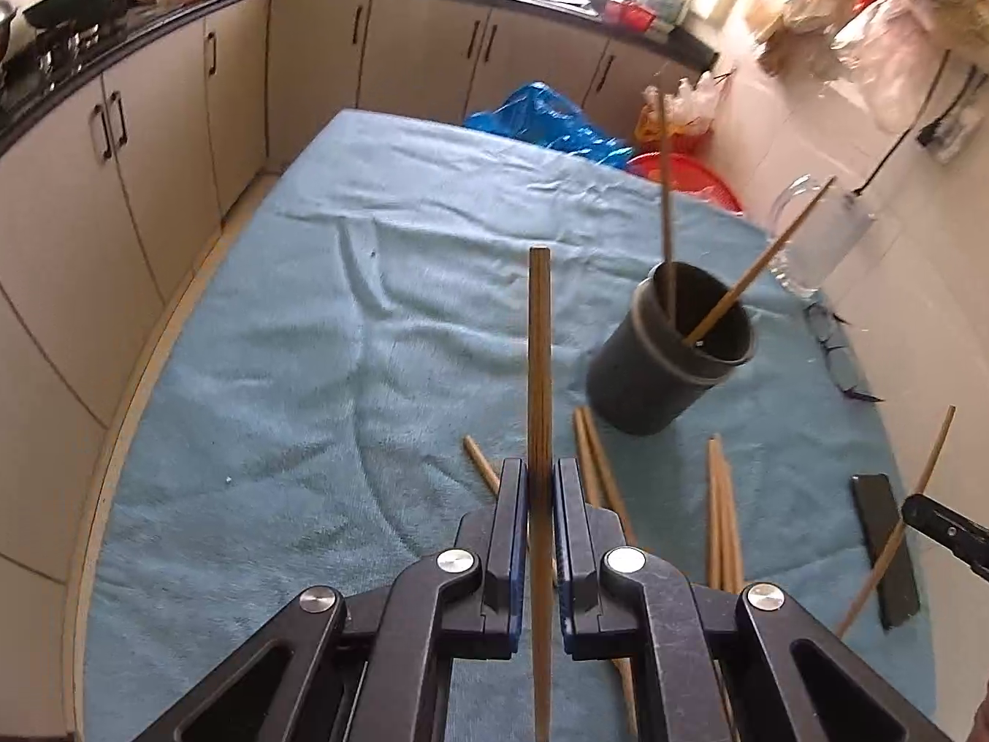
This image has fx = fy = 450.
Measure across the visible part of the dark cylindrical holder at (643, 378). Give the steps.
Physical size ≈ 11.9 cm
Opposite edges: (590, 403), (722, 297)
Size in pixels = √((722 − 590)² + (403 − 297)²) = 169 px
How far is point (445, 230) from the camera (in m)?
0.379
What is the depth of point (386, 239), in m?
0.354
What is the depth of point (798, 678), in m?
0.044
